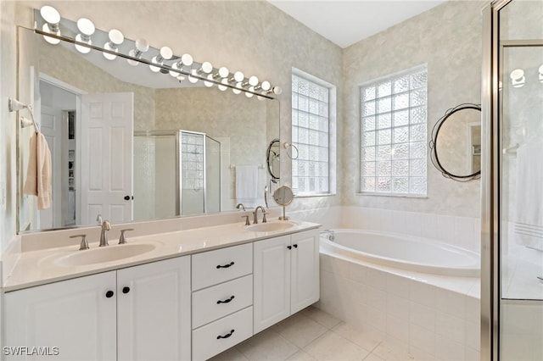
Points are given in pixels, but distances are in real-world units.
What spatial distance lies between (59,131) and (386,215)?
3.14 m

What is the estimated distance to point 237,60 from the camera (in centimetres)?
235

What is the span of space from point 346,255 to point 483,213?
125 cm

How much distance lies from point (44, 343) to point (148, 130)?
130cm

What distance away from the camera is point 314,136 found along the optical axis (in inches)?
128

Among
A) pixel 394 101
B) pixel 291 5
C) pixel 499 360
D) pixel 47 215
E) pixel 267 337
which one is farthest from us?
pixel 394 101

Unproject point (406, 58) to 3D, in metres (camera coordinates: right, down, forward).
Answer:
(1.54, -1.39, 2.86)

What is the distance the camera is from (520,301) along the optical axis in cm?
121

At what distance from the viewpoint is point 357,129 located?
11.0 feet

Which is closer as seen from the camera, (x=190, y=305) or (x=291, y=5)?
(x=190, y=305)

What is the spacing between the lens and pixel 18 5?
54.7 inches

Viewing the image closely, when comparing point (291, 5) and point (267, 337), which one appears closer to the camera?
point (267, 337)

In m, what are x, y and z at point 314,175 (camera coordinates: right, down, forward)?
(0.55, -0.06, 3.25)

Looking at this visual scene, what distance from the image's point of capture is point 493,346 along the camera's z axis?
3.62 ft

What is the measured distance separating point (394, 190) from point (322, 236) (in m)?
1.08

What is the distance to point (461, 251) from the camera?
2318 mm

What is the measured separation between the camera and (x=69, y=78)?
5.03 ft

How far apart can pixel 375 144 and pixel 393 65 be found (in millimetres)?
940

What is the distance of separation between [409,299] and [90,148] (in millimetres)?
2323

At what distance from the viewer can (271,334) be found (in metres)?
1.95

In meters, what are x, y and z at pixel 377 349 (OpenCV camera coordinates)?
(0.74, 1.19, 1.77)

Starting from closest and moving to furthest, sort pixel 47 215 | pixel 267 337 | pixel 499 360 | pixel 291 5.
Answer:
pixel 499 360, pixel 47 215, pixel 267 337, pixel 291 5

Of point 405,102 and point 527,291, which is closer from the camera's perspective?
point 527,291
